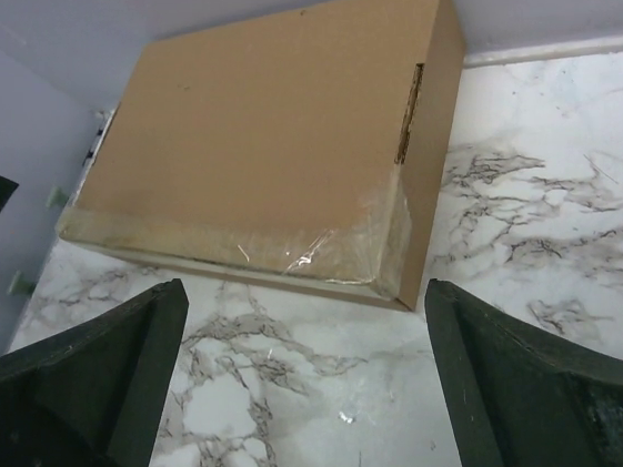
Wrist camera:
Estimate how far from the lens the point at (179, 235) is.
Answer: 26.6cm
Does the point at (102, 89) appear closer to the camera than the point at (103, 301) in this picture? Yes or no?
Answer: no
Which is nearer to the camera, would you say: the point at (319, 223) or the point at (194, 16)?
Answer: the point at (319, 223)
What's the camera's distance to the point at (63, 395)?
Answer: 8.3cm
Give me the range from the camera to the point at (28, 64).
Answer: 46.7cm
